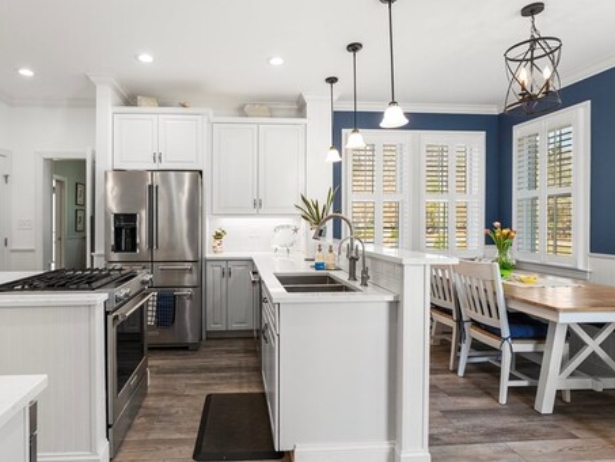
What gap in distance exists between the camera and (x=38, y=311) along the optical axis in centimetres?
165

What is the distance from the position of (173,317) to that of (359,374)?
7.61 feet

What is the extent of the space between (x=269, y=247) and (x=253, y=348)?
135cm

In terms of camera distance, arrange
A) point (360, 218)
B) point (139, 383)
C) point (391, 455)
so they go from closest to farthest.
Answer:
1. point (391, 455)
2. point (139, 383)
3. point (360, 218)

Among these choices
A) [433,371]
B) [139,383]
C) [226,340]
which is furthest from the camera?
[226,340]

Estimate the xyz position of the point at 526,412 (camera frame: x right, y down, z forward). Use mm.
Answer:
(1432, 1213, 2717)

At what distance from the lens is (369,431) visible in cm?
200

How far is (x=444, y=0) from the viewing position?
2.73 m

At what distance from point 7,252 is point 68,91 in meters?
2.02

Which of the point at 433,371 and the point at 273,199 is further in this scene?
the point at 273,199

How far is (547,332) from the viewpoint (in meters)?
2.79

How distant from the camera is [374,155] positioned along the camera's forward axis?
16.2 ft

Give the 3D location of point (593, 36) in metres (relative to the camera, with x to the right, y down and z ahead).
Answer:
(2.32, -1.60, 3.46)

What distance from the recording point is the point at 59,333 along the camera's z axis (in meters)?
1.68

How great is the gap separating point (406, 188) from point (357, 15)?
258 cm

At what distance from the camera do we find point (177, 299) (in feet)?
12.1

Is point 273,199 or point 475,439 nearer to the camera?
point 475,439

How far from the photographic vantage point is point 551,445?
7.64 ft

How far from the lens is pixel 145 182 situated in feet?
11.9

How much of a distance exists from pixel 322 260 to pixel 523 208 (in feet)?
10.7

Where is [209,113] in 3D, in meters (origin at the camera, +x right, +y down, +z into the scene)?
(-1.10, -1.30, 4.08)

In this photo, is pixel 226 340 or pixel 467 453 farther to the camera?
pixel 226 340

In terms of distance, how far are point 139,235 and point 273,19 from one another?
91.6 inches
